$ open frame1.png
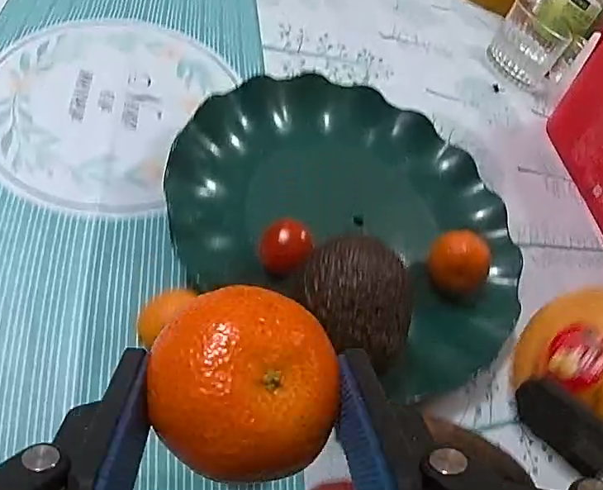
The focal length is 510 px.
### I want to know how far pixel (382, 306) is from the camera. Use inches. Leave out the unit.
9

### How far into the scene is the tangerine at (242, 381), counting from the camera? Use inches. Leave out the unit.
4

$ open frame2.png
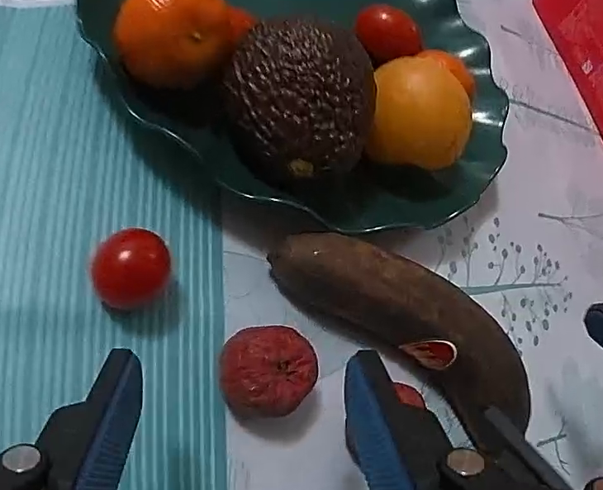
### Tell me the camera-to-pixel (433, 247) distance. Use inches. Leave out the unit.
10

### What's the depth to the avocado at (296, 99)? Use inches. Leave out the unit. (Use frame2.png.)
7

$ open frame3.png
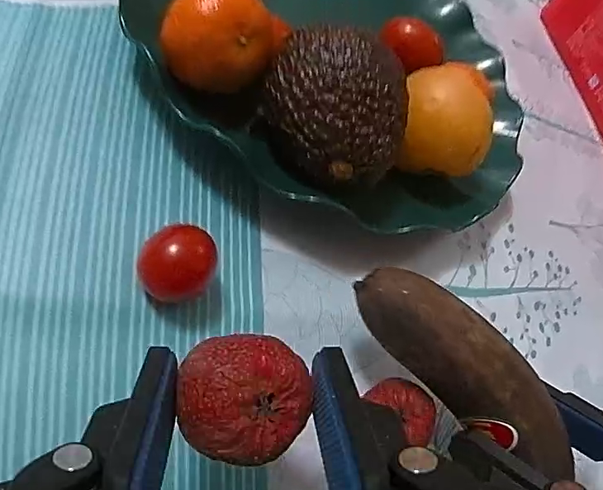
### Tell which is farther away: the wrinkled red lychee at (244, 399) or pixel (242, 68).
pixel (242, 68)

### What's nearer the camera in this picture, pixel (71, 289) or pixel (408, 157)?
pixel (71, 289)

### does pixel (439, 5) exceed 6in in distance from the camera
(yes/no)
yes

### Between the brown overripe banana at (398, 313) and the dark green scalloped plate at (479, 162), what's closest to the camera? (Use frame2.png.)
brown overripe banana

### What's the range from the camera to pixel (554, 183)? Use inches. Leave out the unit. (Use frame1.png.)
18

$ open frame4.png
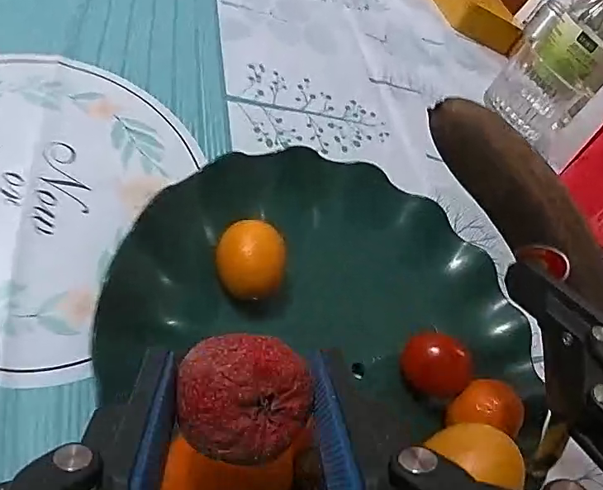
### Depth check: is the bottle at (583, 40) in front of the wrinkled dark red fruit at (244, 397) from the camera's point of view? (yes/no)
no

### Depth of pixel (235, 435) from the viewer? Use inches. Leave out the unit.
4

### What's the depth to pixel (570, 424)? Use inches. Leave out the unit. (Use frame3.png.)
7

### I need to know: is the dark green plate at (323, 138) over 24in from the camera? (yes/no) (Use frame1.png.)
no

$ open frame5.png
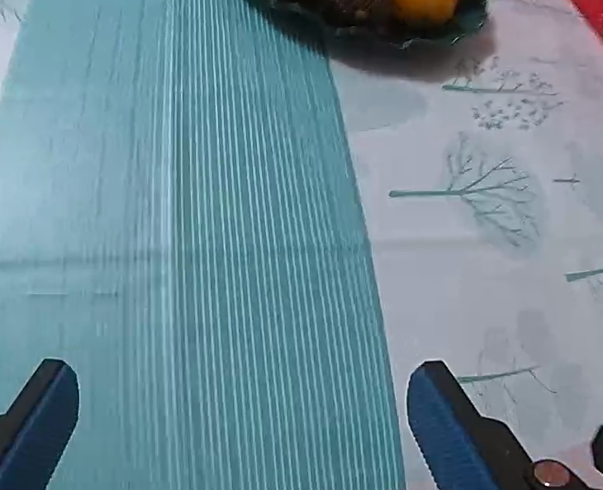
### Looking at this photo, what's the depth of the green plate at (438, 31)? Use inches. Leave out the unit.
15

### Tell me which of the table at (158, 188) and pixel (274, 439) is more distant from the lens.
table at (158, 188)

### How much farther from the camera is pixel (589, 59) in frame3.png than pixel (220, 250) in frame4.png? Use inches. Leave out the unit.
7

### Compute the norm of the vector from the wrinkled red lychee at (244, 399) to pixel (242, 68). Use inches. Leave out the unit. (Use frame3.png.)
5

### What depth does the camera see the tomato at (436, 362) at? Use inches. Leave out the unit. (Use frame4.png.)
9

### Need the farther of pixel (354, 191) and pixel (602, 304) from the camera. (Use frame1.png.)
pixel (354, 191)

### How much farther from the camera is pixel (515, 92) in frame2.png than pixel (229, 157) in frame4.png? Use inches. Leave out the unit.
4

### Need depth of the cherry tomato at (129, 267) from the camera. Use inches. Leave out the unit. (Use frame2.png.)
6

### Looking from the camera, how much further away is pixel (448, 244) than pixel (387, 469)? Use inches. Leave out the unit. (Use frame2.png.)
6

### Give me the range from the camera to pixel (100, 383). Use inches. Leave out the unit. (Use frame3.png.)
6

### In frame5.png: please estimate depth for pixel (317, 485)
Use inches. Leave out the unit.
9

